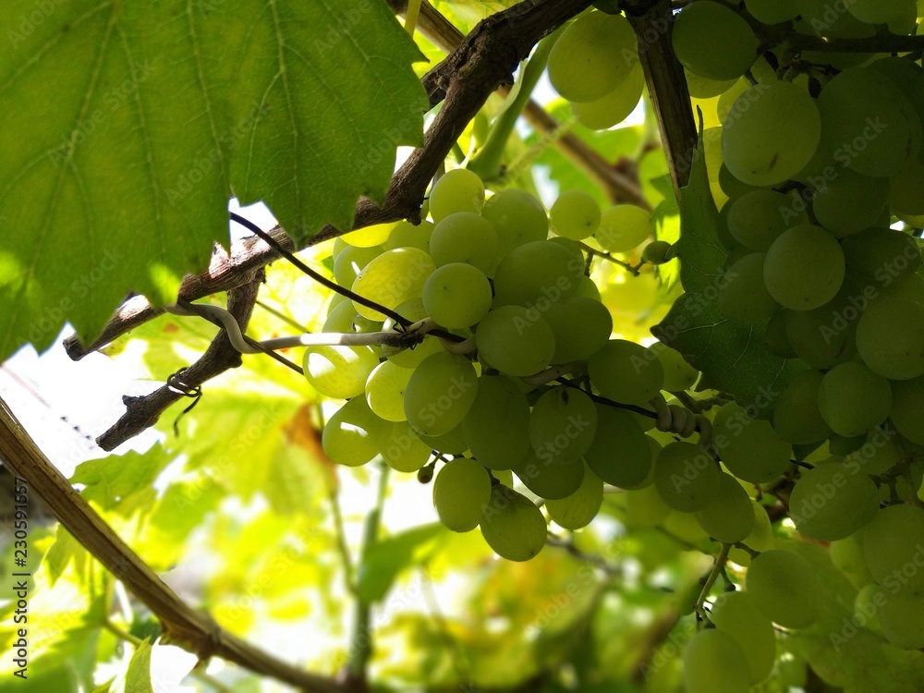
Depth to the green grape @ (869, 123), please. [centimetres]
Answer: 20.5 centimeters
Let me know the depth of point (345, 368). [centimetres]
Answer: 24.1 centimeters
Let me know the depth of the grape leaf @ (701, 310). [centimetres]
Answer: 23.3 centimeters
